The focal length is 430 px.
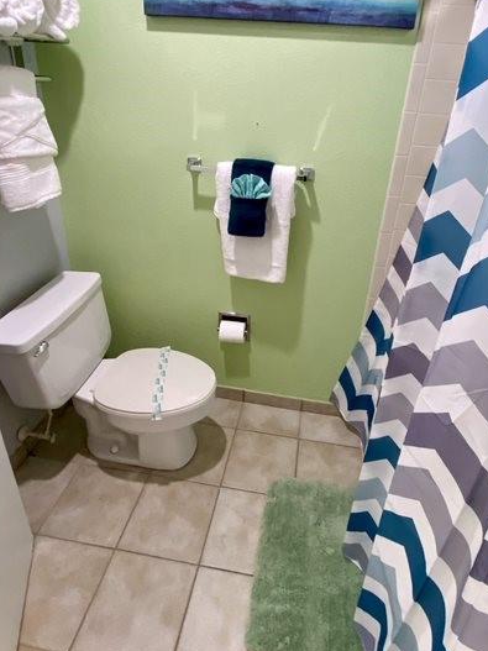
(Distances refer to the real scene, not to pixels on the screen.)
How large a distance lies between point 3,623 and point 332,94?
177cm

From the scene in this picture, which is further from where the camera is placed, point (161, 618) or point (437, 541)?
point (161, 618)

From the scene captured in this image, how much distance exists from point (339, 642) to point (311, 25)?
185cm

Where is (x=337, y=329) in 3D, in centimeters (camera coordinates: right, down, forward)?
(40, 0, 182)

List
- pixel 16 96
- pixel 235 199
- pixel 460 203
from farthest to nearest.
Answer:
pixel 235 199, pixel 16 96, pixel 460 203

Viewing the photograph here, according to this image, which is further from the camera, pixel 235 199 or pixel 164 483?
pixel 164 483

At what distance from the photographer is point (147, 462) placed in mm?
1790

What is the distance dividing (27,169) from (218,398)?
1.30m

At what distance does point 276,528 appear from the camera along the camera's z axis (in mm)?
1594

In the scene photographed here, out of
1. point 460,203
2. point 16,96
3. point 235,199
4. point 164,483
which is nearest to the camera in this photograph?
point 460,203

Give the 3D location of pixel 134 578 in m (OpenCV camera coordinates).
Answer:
(-0.34, 0.77, 1.47)

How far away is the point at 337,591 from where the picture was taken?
4.67 ft

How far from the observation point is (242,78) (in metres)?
1.37

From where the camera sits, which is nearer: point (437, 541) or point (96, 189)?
point (437, 541)

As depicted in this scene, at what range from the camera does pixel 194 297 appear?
1875 millimetres

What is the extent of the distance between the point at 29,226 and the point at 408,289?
4.43 feet

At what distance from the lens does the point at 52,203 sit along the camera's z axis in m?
1.71

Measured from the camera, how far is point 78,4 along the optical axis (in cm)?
127

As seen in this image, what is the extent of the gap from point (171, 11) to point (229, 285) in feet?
3.36

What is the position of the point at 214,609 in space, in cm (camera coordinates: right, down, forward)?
(-8, 82, 140)

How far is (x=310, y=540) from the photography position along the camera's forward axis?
61.2 inches

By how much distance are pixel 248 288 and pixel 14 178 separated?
3.08 ft

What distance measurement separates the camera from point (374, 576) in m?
1.16
